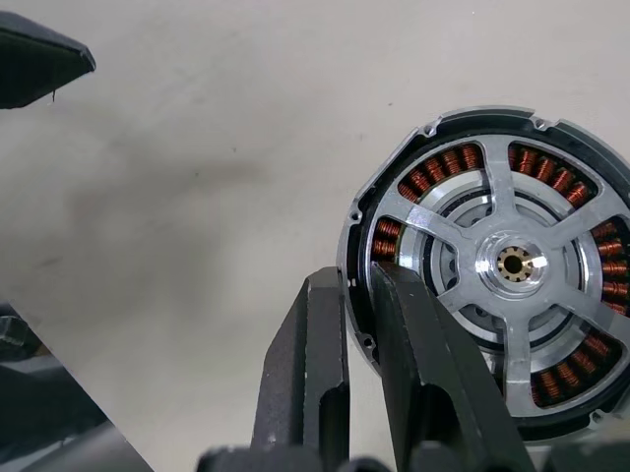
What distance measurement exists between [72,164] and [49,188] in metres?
0.016

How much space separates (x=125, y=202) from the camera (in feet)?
0.600

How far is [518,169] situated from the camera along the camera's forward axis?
0.321 feet

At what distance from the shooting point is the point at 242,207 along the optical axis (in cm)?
17.1

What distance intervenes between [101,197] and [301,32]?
0.419 feet

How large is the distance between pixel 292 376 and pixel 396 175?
0.061m

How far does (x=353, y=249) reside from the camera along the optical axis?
0.340 ft

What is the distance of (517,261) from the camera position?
9.1 cm

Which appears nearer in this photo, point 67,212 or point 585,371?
point 585,371

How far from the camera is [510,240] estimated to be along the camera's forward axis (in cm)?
9.2

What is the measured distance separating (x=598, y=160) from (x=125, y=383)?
179mm

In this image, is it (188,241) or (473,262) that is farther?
(188,241)

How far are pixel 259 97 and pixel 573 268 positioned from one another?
0.490 feet

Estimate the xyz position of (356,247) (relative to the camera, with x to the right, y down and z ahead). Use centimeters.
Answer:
(1.2, 0.3, 10.4)

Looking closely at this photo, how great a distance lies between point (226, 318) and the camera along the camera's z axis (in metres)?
0.157

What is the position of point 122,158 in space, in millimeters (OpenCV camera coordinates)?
(-94, -38, 189)

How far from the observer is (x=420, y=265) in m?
0.098

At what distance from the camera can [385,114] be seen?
6.76 inches

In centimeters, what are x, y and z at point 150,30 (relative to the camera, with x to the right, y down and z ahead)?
(-8.7, -11.0, 20.5)

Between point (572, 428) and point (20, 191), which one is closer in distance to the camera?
point (572, 428)

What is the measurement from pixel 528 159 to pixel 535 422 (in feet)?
0.208
